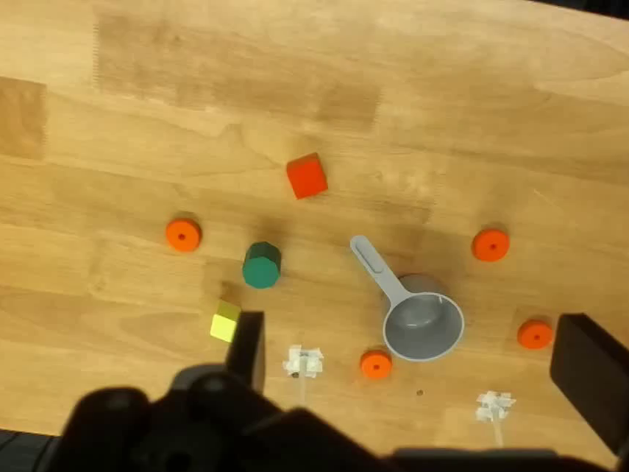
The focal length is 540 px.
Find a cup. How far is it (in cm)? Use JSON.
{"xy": [423, 342], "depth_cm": 61.9}
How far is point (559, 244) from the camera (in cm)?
59.1
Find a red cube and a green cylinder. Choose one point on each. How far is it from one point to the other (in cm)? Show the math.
Red cube: at (307, 175), depth ≈ 52.3 cm
Green cylinder: at (262, 271), depth ≈ 54.7 cm
Gap in the image plane ≈ 10.4 cm
Depth gap = 54.7 − 52.3 = 2.4 cm
Distance = √(gap in the image plane² + depth gap²) = √(10.4² + 2.4²) = 10.7 cm
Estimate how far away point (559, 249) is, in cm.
59.4
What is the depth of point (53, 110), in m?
0.524
